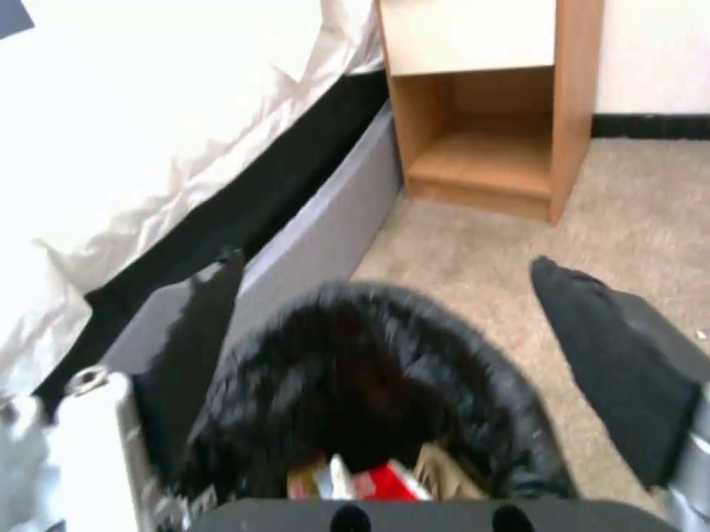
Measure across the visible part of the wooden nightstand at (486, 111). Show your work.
True span ≈ 47.5 cm
Endpoints: (394, 111), (592, 111)
Span in the image = 592 - 394 = 198 px
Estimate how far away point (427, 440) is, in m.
0.349
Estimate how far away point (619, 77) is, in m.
0.876
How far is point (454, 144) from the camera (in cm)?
102.1
